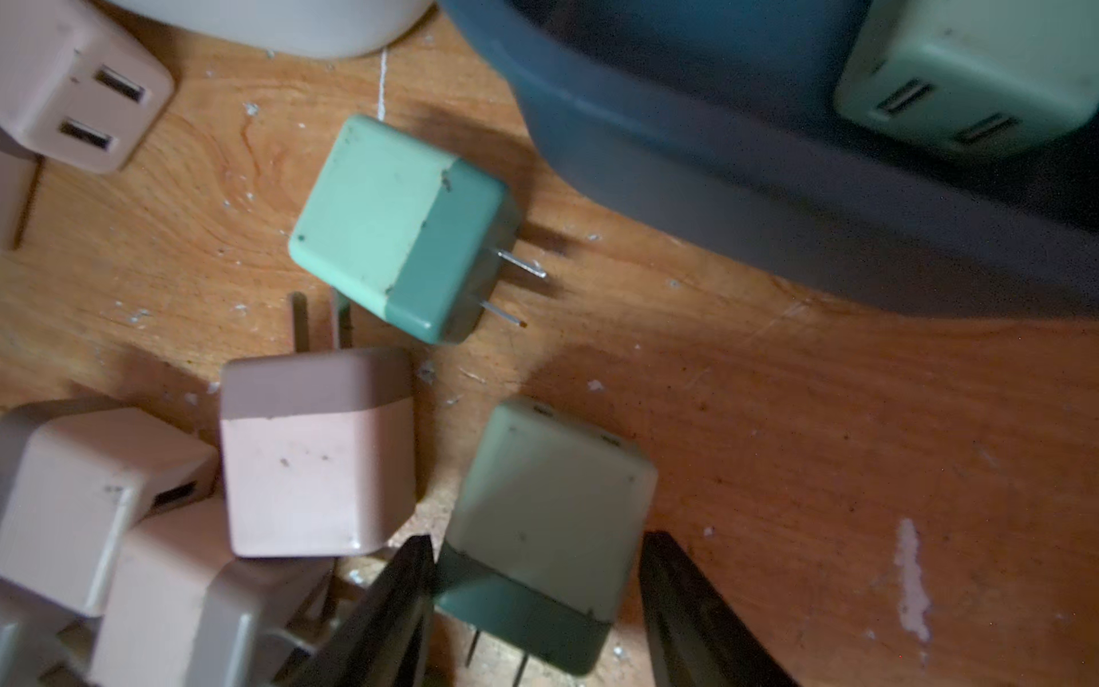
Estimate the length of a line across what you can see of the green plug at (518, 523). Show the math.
True size ≈ 3.9 cm
Edge pixels: (456, 499), (631, 569)
Size in the image = √((631 − 456)² + (569 − 499)²) = 188 px
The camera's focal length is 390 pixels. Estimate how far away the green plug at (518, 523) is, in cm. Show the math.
Distance = focal length × true size ÷ size in the image = 390 × 3.9 ÷ 188 = 8.1 cm
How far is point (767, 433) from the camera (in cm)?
10.5
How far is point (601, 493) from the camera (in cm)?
8.1
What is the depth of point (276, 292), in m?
0.124
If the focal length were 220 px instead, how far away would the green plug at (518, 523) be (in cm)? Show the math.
Distance = focal length × true size ÷ size in the image = 220 × 3.9 ÷ 188 = 4.6 cm
